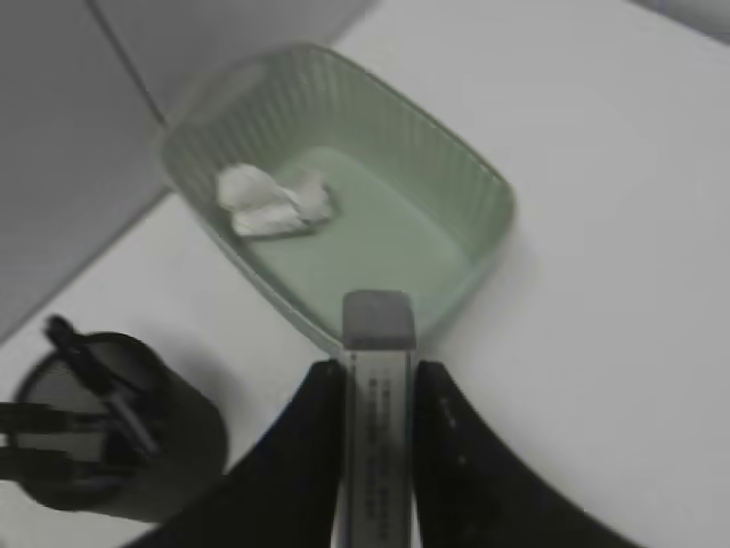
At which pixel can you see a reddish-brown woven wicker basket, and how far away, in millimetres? not in this picture
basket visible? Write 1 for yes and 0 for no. 1
